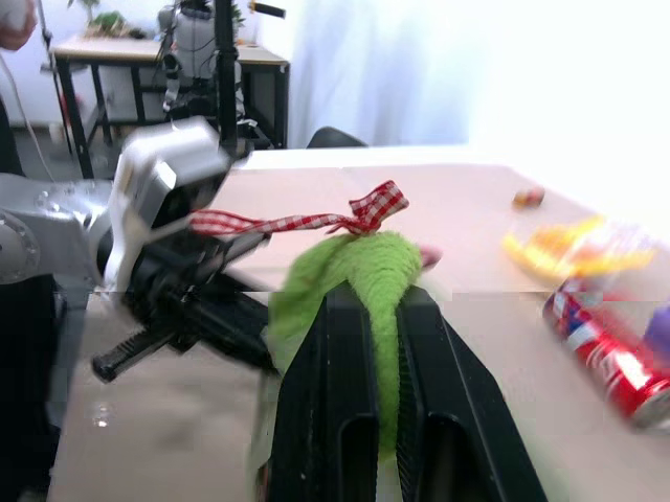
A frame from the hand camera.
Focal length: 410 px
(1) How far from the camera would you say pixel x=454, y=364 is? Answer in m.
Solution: 0.067
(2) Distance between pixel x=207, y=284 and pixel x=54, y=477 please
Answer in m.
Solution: 0.165
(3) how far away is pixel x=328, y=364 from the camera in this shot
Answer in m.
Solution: 0.065
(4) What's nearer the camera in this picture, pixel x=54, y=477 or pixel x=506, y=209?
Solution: pixel x=54, y=477
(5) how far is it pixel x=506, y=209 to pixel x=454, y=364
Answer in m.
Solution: 0.701
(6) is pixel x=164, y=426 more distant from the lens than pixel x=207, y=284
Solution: yes
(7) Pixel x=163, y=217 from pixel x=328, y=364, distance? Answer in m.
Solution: 0.161
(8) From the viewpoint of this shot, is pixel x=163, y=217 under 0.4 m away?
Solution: yes
